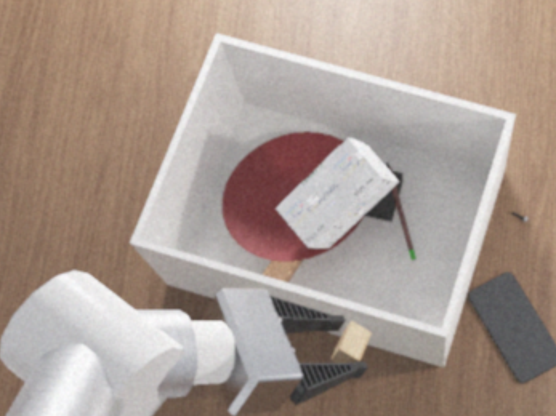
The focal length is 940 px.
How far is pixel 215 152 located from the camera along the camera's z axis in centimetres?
135.2

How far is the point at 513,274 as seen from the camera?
1258 mm

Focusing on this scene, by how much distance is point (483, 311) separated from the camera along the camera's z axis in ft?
4.059

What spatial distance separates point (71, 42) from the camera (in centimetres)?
149.6

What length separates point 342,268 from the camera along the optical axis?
4.252 feet

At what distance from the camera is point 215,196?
1.365m

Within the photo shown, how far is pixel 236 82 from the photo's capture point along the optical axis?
1358 millimetres

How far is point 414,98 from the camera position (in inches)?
47.43

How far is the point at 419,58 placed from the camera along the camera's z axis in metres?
1.403
